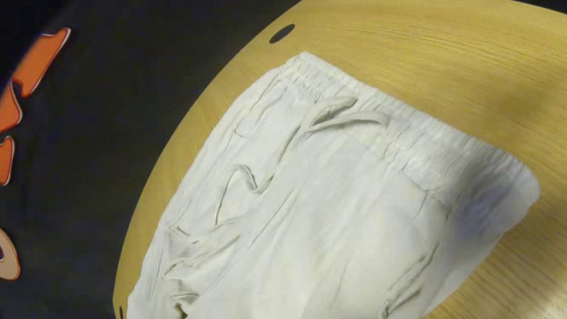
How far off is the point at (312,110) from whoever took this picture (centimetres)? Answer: Roughly 23.6 centimetres from the viewpoint.
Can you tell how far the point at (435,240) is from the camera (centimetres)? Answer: The point at (435,240) sits about 11.6 centimetres away.
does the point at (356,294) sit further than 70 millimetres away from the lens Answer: Yes
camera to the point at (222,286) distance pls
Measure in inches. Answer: The camera is 8.5 inches from the point at (222,286).
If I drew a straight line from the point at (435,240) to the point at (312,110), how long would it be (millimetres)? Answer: I'd say 161 millimetres.
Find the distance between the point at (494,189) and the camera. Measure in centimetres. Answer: 10.7 centimetres.
